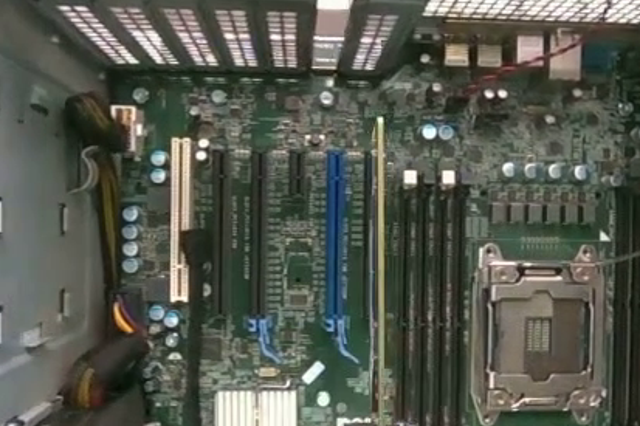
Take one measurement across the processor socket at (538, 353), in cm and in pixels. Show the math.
Actual size ≈ 8.2 cm
Opposite edges: (538, 262), (538, 409)
Apparent size = 409 - 262 = 147 px
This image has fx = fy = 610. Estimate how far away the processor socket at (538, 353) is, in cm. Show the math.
Depth = focal length × actual size / apparent size = 610 × 8.2 / 147 = 34.0 cm
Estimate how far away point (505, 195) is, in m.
0.342
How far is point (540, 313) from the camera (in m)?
0.341
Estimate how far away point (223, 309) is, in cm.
32.3
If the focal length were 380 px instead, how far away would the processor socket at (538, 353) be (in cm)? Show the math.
Depth = focal length × actual size / apparent size = 380 × 8.2 / 147 = 21.2 cm
